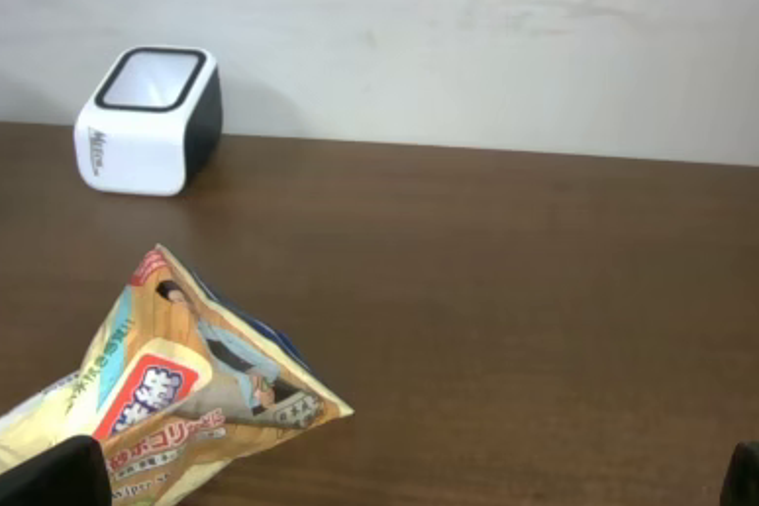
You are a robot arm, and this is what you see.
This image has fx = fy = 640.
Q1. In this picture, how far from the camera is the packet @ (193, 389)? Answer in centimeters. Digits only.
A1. 23.6

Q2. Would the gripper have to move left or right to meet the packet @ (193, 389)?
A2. left

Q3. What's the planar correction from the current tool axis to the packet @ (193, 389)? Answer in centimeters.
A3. 8.2 left, 7.7 down

